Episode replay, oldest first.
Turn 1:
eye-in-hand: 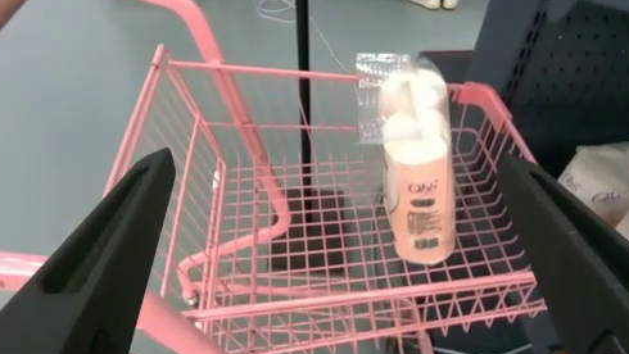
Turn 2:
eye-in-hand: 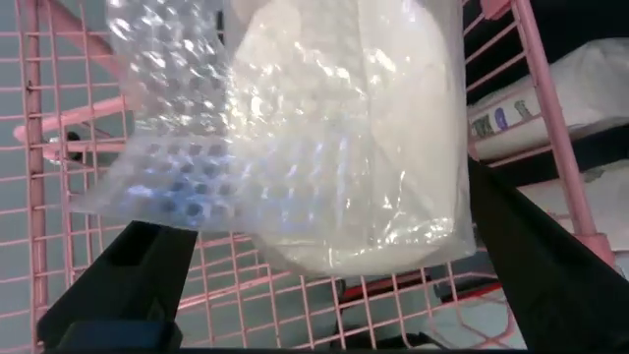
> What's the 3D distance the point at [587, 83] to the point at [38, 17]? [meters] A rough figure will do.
0.5 meters
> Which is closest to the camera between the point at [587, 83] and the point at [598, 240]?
the point at [598, 240]
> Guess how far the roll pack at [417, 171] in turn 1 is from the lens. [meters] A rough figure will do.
0.4 meters
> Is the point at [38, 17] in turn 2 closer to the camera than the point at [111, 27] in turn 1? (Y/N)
Y
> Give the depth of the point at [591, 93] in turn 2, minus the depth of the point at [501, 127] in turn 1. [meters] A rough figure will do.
-0.3 meters
